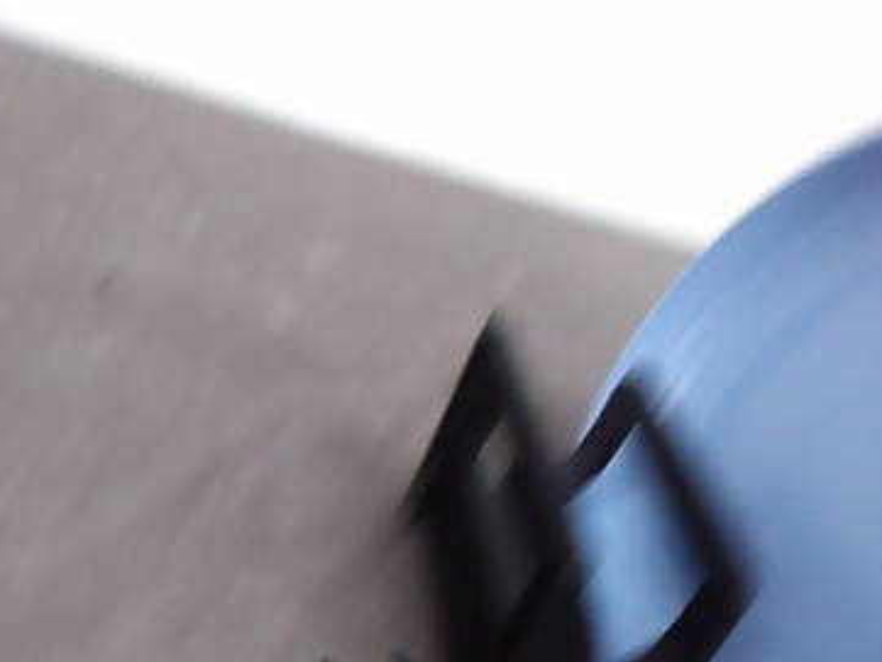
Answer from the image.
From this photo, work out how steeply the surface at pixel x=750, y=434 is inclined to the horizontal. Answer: About 70 deg
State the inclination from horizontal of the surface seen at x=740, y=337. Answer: About 63 deg
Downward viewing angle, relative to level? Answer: About 25 deg
